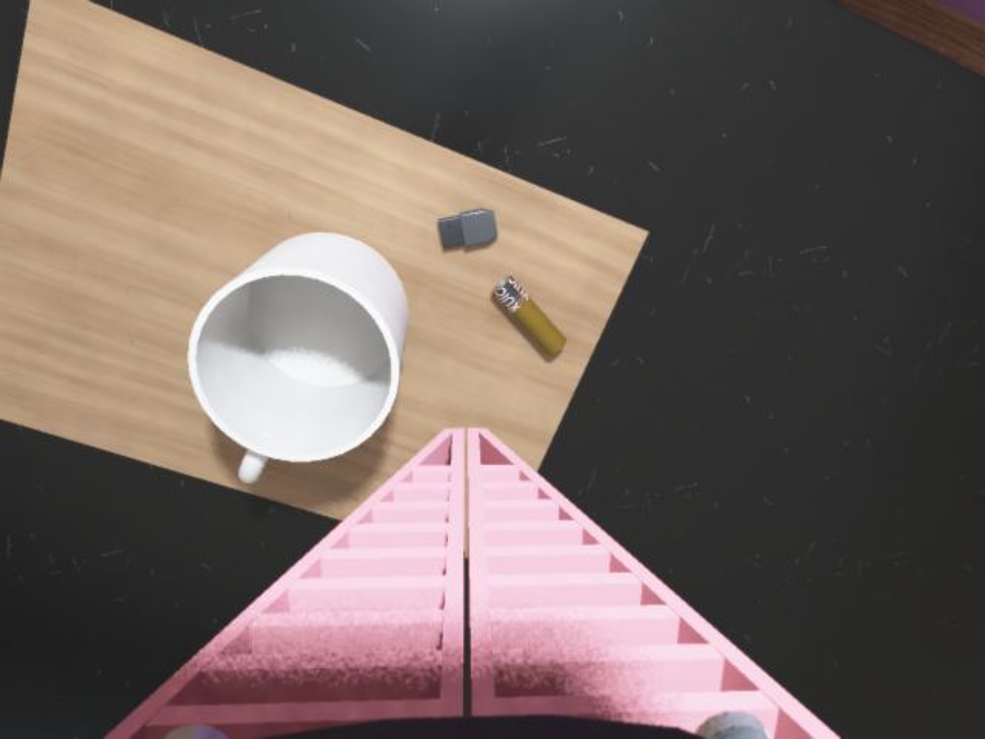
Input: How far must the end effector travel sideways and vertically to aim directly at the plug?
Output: right 0.1 in, then up 0.4 in
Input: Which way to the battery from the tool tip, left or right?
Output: right
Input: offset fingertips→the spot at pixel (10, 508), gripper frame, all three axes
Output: left 11.0 in, then down 6.2 in, then forward 10.4 in
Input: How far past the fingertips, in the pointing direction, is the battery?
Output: approx. 10.0 in
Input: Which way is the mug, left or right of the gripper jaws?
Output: left
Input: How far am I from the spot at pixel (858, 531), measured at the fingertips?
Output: approx. 17.0 in
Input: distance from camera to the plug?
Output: approx. 14.7 in
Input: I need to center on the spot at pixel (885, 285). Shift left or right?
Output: right
